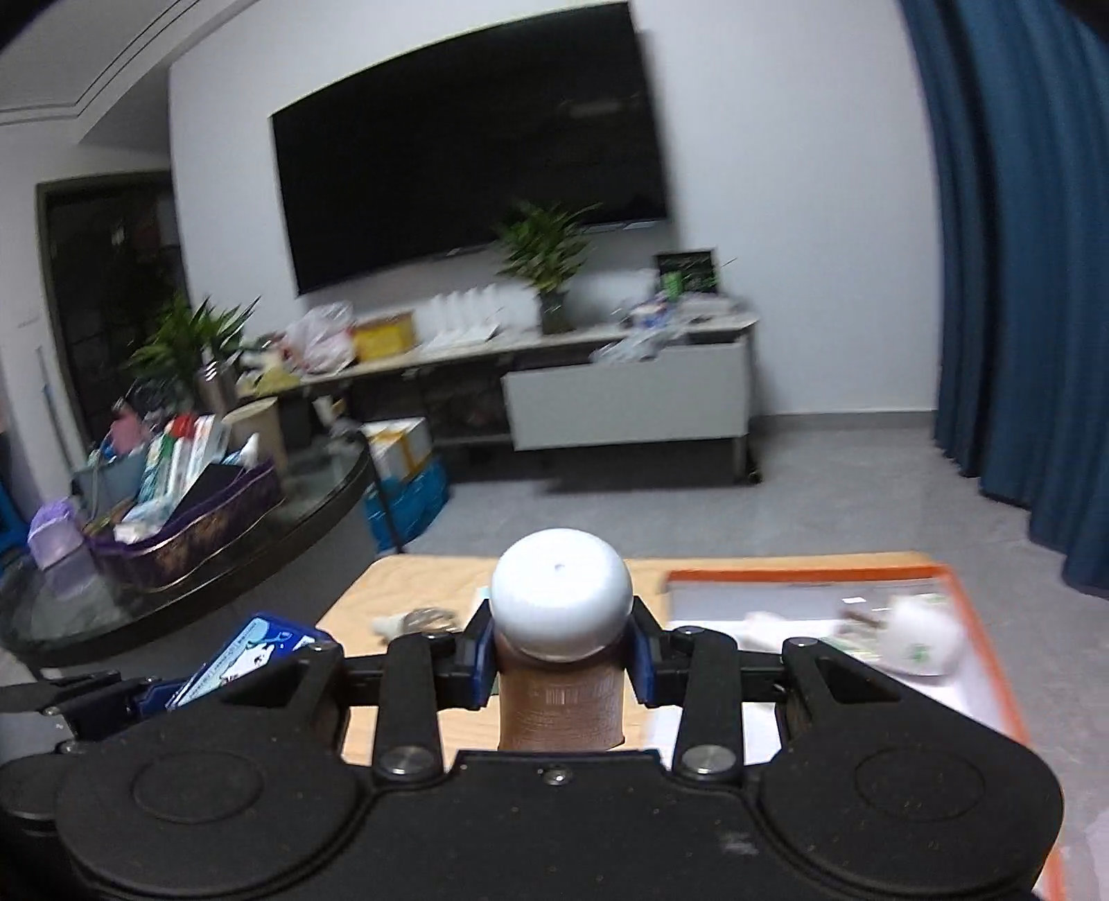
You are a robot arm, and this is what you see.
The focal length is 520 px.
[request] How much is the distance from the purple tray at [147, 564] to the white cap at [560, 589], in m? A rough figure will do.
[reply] ~0.54 m
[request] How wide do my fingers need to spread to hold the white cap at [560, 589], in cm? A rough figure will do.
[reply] ~3 cm
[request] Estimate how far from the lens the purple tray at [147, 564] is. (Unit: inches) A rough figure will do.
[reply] ~17 in
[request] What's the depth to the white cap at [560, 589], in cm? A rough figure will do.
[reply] ~10 cm
